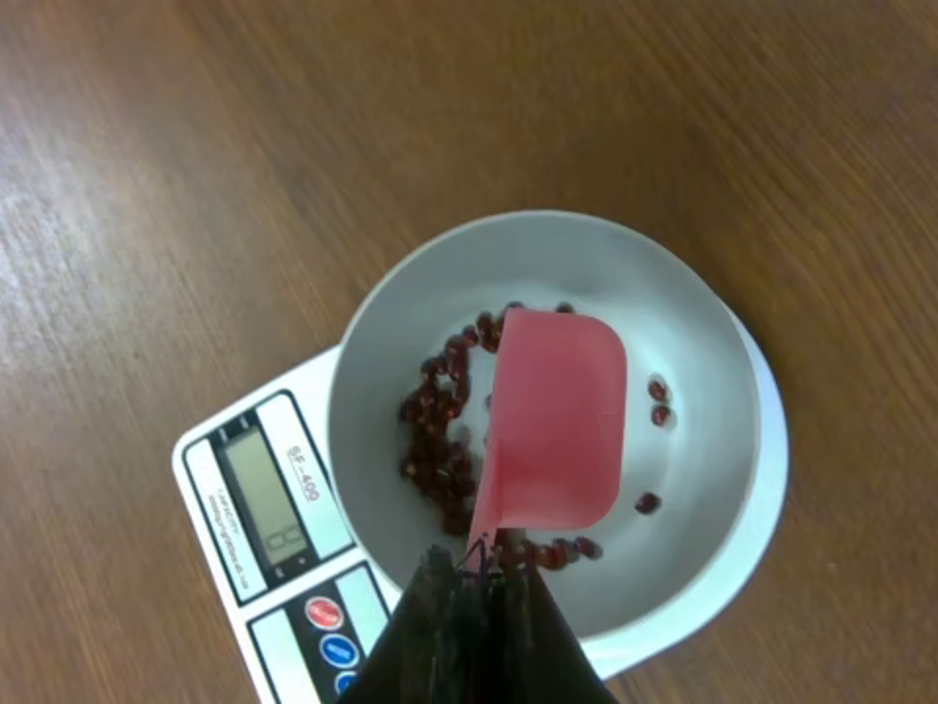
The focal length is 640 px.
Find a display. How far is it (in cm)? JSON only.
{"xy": [274, 519], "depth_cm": 24.5}
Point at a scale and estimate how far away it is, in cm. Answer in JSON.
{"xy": [309, 597], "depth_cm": 23.7}
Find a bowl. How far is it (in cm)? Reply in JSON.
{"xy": [540, 257], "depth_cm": 20.2}
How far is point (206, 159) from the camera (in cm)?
30.3
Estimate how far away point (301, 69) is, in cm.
30.8
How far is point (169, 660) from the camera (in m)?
0.257
